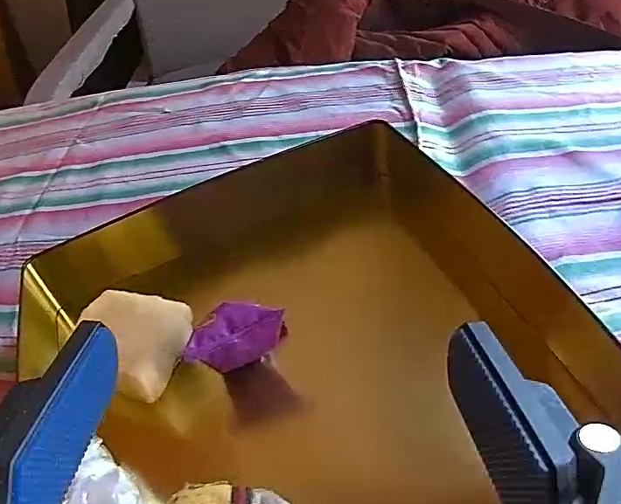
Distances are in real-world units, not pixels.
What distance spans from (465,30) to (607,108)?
0.724ft

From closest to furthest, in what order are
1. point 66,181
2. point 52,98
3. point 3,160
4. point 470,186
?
point 470,186 → point 66,181 → point 3,160 → point 52,98

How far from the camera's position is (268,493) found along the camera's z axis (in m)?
0.210

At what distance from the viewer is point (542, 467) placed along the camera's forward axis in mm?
76

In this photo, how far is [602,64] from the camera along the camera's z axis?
48.7 centimetres

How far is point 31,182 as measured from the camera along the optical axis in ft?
1.607

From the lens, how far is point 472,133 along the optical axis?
17.05 inches

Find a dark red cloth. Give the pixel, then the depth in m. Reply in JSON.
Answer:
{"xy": [469, 8], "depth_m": 0.608}

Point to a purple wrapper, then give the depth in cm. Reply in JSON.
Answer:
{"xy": [237, 335], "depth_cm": 27.5}

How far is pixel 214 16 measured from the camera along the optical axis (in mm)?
982

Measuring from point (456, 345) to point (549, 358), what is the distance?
0.631 feet

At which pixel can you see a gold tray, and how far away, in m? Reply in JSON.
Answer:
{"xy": [381, 270], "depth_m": 0.346}

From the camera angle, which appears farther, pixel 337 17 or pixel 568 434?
pixel 337 17

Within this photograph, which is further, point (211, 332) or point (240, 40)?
point (240, 40)

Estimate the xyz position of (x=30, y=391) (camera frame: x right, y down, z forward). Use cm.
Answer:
(-5.2, 2.8, 9.0)

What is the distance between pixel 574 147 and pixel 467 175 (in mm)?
98

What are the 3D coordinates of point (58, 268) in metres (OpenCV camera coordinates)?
(-0.172, 0.015, 0.342)

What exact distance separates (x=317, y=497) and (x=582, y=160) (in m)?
0.317

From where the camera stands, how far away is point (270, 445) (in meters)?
0.274

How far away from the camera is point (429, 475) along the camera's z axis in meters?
0.249

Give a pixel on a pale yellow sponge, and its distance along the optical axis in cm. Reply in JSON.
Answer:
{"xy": [141, 340], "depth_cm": 28.9}
